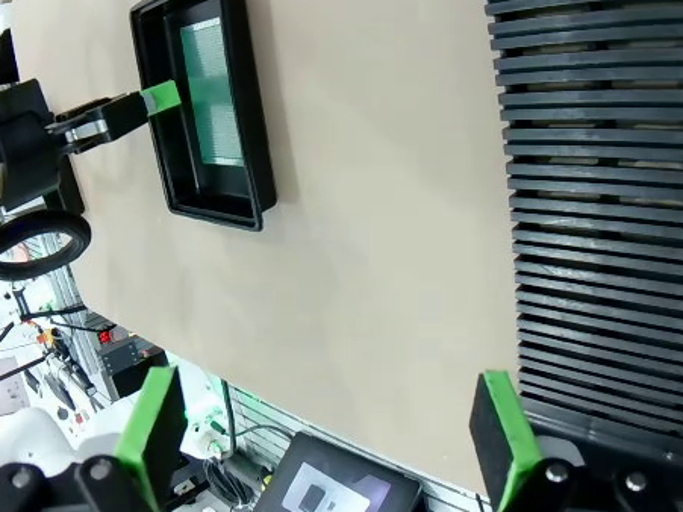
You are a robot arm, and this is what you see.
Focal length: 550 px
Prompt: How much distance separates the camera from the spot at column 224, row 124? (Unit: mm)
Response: 420 mm, roughly.

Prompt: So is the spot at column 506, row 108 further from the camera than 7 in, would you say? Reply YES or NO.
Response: YES

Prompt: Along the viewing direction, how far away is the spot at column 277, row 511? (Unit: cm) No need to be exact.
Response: It's 72 cm away.

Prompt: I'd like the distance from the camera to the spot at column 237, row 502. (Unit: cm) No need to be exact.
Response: That's 110 cm.

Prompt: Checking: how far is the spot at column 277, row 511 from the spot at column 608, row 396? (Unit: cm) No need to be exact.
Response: Best guess: 61 cm.

